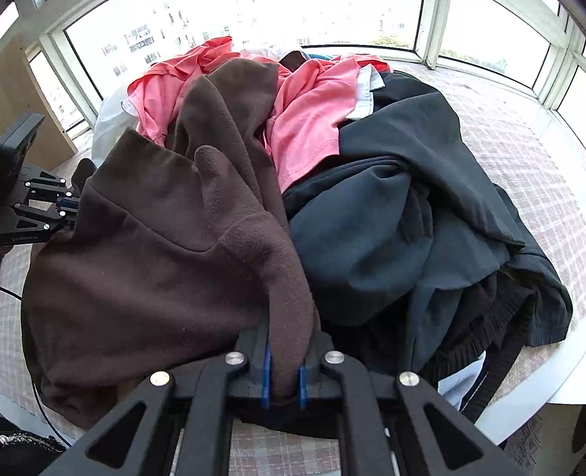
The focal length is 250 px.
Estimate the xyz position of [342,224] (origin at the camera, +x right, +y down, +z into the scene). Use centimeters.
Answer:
(2.7, -0.7, 13.2)

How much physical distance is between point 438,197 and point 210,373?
0.187m

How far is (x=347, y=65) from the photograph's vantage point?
0.217 m

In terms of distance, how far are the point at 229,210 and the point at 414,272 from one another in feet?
0.367

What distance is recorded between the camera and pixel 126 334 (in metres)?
0.121

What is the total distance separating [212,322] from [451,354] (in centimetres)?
18.4

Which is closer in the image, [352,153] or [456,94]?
[352,153]

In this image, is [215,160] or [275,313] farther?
[215,160]

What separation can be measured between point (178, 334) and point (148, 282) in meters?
0.038

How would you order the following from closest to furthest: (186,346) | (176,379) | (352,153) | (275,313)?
(176,379) → (275,313) → (186,346) → (352,153)

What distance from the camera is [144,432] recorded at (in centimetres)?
3.7

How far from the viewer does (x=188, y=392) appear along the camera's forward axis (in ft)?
0.195

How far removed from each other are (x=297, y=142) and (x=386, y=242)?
10.7 cm

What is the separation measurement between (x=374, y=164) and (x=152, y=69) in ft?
1.013

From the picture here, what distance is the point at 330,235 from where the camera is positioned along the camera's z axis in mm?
132

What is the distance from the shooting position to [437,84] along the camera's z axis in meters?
0.422

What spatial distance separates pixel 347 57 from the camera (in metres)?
0.233

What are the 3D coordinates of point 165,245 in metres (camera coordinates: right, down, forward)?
(-0.078, 0.004, 0.137)

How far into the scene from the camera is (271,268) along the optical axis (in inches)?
4.19

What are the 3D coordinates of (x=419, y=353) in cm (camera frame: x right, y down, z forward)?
(8.6, 7.7, 13.6)

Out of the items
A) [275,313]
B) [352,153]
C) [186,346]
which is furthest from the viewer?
[352,153]

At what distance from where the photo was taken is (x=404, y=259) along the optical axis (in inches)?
5.33

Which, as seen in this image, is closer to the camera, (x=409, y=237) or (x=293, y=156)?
(x=409, y=237)
